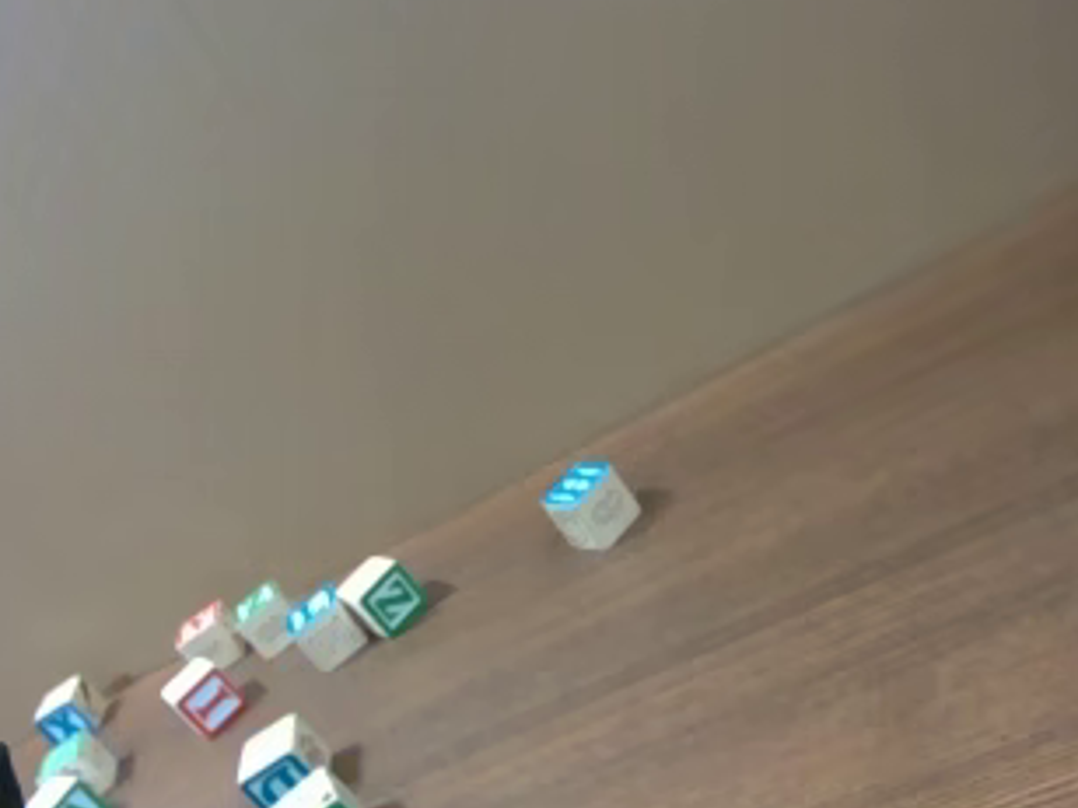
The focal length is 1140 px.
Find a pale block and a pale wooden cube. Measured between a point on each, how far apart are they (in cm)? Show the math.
Pale block: at (327, 634), depth ≈ 60.0 cm
Pale wooden cube: at (281, 753), depth ≈ 49.3 cm
Difference in the image plane ≈ 3.0 cm
Depth difference = 60.0 - 49.3 = 10.7 cm
Distance = √(difference in the image plane² + depth difference²) = √(3.0² + 10.7²) = 11.1 cm
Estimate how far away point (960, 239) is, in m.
0.597
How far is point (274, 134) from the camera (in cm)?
59.4
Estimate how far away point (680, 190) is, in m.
0.595
